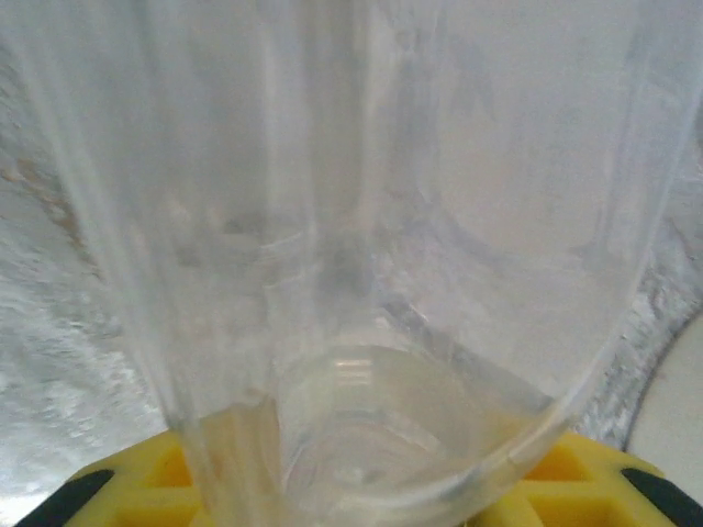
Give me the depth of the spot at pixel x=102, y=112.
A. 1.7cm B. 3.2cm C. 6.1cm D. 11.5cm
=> D. 11.5cm
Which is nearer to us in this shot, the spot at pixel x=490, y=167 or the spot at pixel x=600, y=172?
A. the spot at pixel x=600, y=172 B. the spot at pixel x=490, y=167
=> B. the spot at pixel x=490, y=167
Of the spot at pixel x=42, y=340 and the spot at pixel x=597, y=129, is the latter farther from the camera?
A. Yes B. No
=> A. Yes
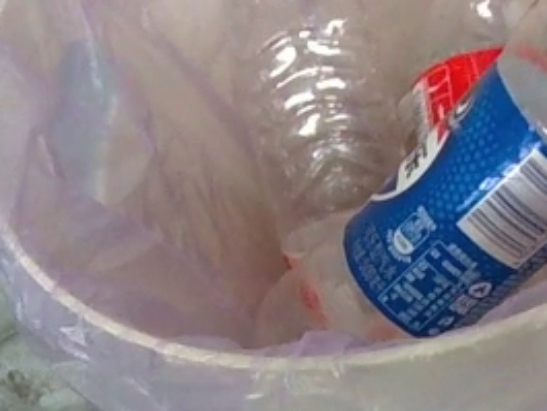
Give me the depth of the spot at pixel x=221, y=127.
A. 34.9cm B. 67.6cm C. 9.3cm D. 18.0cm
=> A. 34.9cm
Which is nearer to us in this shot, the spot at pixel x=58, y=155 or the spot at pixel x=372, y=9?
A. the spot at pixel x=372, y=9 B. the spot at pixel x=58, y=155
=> B. the spot at pixel x=58, y=155
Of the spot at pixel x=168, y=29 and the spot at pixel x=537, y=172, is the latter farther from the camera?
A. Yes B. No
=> B. No
